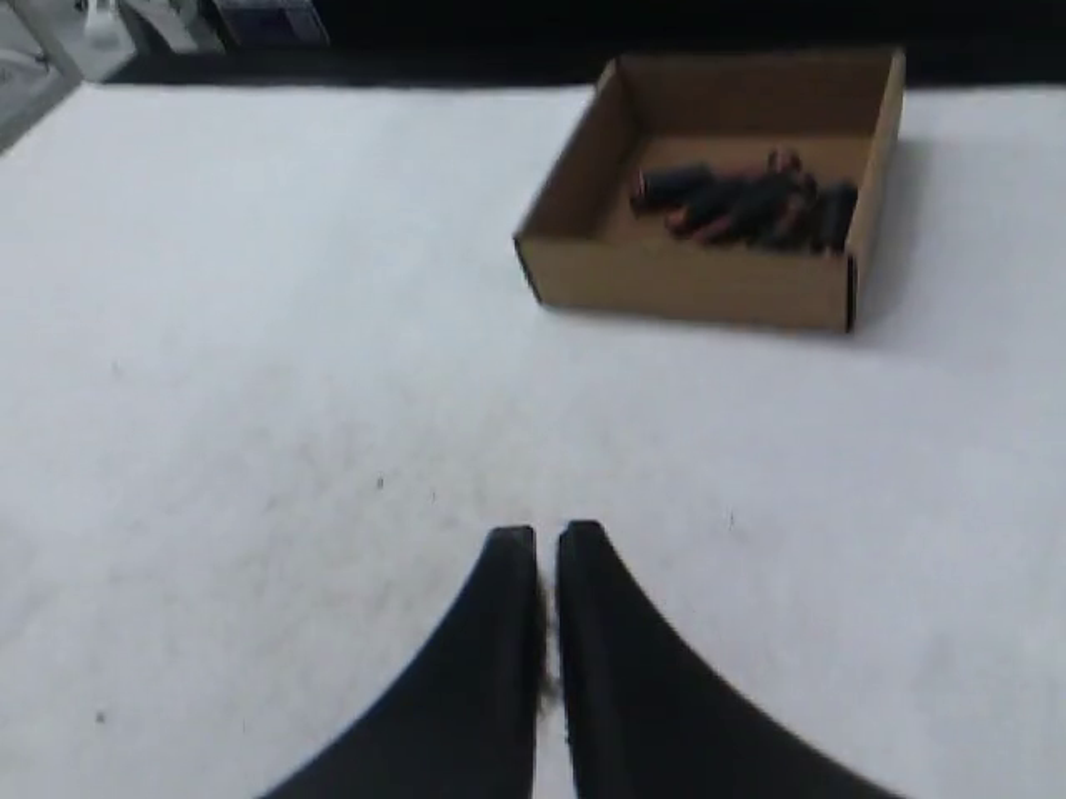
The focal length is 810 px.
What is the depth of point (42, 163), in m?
0.69
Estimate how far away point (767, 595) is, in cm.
27.8
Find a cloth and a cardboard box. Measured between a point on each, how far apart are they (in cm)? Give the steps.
Cloth: at (252, 333), depth ≈ 45.9 cm
Cardboard box: at (683, 283), depth ≈ 36.3 cm
Offset in the image plane ≈ 22.6 cm
Depth offset = 45.9 - 36.3 = 9.6 cm
Distance = √(offset in the image plane² + depth offset²) = √(22.6² + 9.6²) = 24.6 cm
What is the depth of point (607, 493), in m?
0.32
